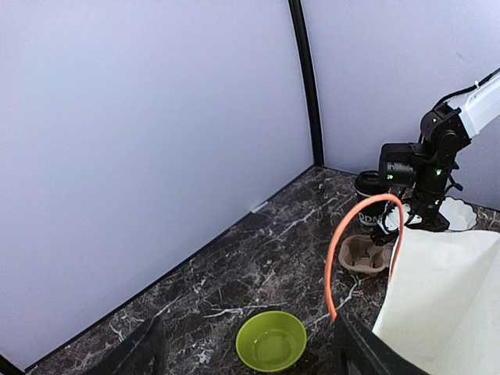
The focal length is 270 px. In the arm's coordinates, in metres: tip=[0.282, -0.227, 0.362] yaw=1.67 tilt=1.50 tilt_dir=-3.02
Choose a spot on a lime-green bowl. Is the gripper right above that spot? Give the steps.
Lime-green bowl: pixel (271, 340)
Where the gripper would land: below the picture
Error right in the picture ≈ -0.029 m
Error up in the picture ≈ 0.184 m
Picture right, in the arm's axes = (cos(yaw), sin(yaw)) = (cos(1.67), sin(1.67)) = (-0.099, 0.995)
Picture up, in the arm's axes = (-sin(yaw), cos(yaw)) = (-0.995, -0.099)
Move = error right * picture right + error up * picture up = -0.029 * (-0.099, 0.995) + 0.184 * (-0.995, -0.099) = (-0.180, -0.047) m
Goal = tip + move = (0.282, -0.227) + (-0.180, -0.047) = (0.102, -0.274) m
Length of the move = sqrt((-0.180)^2 + (-0.047)^2) = 0.186 m
Lined up (within 0.02 m)? 0.186 >= 0.02, so no
